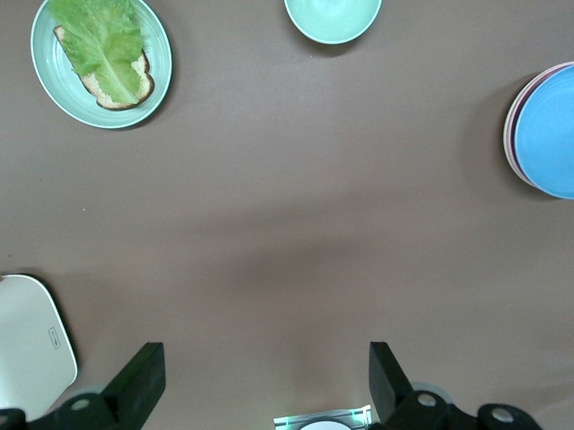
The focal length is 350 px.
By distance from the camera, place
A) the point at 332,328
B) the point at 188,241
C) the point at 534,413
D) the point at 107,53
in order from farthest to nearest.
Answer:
the point at 534,413
the point at 332,328
the point at 188,241
the point at 107,53

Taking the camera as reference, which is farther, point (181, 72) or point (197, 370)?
point (197, 370)

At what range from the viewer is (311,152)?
563 millimetres

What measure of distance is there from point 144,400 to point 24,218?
60.1cm

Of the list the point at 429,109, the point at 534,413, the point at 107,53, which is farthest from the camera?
the point at 534,413

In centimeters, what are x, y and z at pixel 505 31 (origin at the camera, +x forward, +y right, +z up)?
(52.5, 32.8, 28.5)

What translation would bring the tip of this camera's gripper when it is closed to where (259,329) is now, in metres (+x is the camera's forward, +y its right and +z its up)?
(0.475, -0.045, -0.141)

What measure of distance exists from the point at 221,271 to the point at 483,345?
0.512 m

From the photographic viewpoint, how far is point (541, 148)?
1.833 ft

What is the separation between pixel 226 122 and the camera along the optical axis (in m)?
0.550

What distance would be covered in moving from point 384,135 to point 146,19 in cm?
39.8

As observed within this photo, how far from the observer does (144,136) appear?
553 mm

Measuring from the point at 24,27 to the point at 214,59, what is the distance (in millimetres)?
281

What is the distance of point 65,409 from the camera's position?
0.101m

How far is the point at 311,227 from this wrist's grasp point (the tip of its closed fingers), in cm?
43.4

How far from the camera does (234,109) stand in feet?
1.791

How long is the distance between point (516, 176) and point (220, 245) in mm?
514

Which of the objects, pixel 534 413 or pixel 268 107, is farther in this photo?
pixel 534 413

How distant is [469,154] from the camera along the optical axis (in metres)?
0.569

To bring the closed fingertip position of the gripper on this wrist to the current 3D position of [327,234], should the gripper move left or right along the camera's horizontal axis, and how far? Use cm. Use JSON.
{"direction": "right", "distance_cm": 7.5}

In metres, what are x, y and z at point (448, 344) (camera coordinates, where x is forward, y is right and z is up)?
(0.654, 0.301, -0.238)

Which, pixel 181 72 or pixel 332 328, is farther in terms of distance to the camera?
pixel 332 328

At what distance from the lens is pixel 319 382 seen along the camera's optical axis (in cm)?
67.0

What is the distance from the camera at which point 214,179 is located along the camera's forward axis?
0.571 meters

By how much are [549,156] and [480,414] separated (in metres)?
0.613

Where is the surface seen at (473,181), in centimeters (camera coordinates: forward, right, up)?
(58.0, 30.7, 6.3)

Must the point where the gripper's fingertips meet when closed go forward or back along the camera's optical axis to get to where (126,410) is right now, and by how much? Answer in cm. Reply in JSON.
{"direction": "back", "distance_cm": 4.8}
